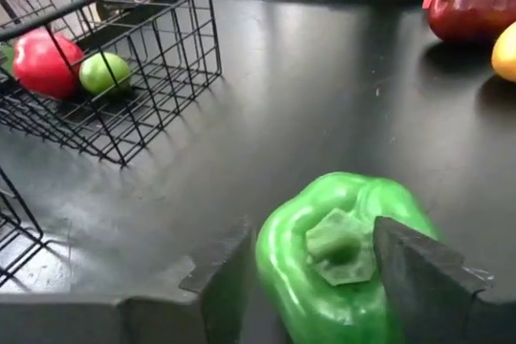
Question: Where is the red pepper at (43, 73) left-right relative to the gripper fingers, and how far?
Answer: Roughly 25.9 cm left.

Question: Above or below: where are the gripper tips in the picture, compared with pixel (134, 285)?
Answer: The gripper tips appear above pixel (134, 285) in the picture.

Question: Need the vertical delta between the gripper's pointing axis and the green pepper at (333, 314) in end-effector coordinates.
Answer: Offset is 2.3 cm down.

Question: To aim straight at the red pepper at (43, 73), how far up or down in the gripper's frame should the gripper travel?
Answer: Jog 4.7 cm up.

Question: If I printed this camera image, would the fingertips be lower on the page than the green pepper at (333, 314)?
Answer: No.

